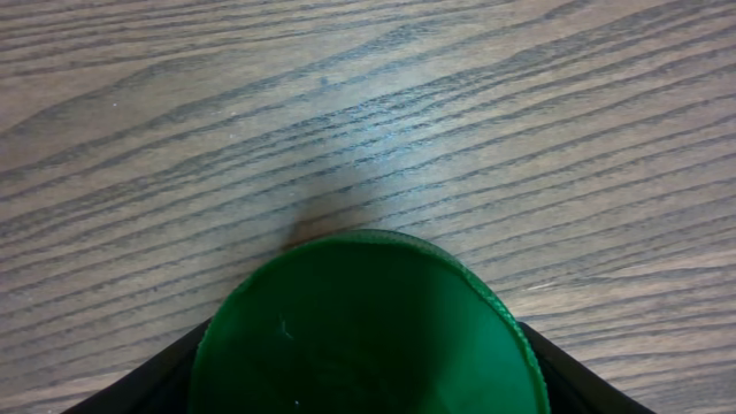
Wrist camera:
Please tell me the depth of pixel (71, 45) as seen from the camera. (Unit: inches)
5.8 in
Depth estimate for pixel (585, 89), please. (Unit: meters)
0.161 m
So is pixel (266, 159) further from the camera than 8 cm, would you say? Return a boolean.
true
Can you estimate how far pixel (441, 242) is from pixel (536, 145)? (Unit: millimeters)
58 mm
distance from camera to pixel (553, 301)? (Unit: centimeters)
16.0 cm
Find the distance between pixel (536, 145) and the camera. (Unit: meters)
0.159 m
